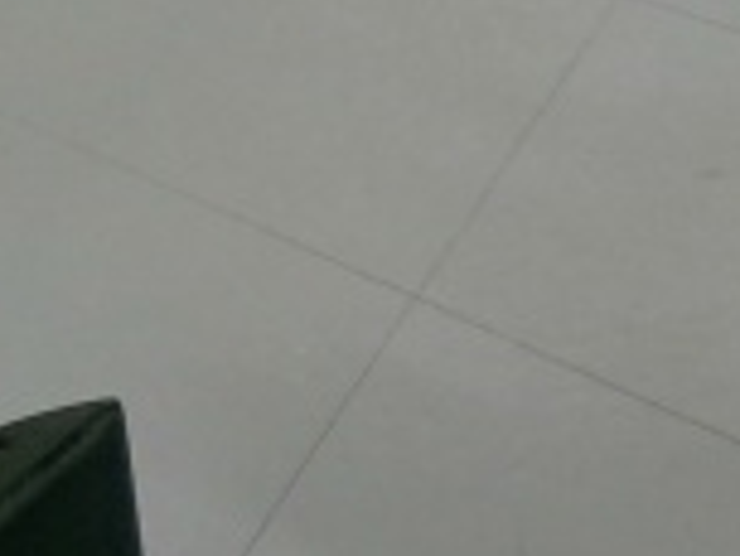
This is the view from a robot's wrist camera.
Prompt: If I'm looking through this camera, how far away is pixel <263, 340>?
Response: About 8.8 inches.

Prompt: If I'm looking through this camera, how far away is pixel <718, 336>?
Response: About 7.8 inches.

Prompt: If I'm looking through this camera, how far away is pixel <74, 263>?
Response: About 9.7 inches.

Prompt: If I'm looking through this camera, how far away is pixel <307, 529>?
Response: About 7.8 inches.

Prompt: If I'm looking through this camera, how far away is pixel <486, 12>?
Response: About 10.1 inches.

Prompt: If I'm looking through this camera, how far away is pixel <669, 200>?
Response: About 8.6 inches.

Prompt: So how far away from us is pixel <553, 147> in this picture?
Response: It's 9.1 inches away.

